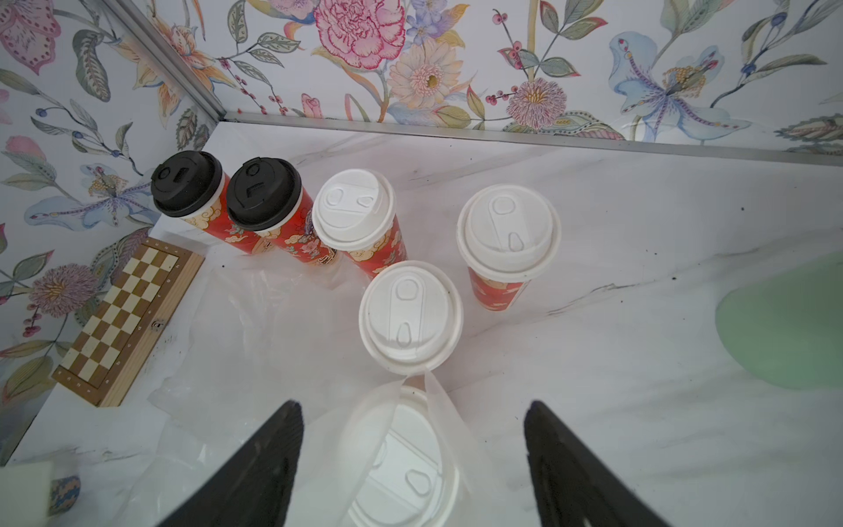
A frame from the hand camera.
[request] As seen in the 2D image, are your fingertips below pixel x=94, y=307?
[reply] Yes.
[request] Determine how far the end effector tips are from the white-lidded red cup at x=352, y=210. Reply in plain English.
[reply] Around 8.7 in, I'd say.
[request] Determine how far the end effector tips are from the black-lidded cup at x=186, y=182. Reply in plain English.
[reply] Around 15.4 in, I'd say.
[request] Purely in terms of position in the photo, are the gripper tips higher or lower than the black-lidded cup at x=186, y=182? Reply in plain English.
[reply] In the photo, the gripper tips appear lower than the black-lidded cup at x=186, y=182.
